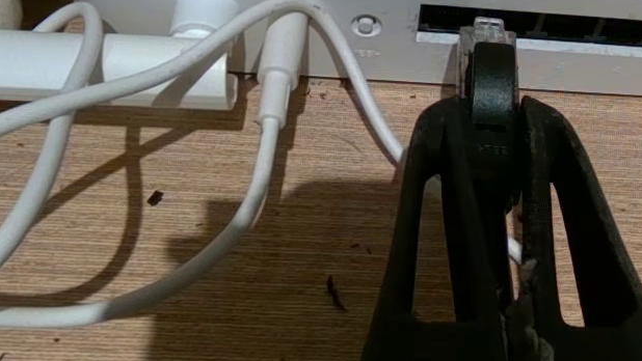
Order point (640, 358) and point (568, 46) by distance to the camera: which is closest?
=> Of point (640, 358) and point (568, 46), the lower depth value goes to point (640, 358).
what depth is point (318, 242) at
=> The distance between the lens and point (318, 242) is 142 mm.
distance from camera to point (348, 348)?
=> The range from the camera to point (348, 348) is 131 mm.
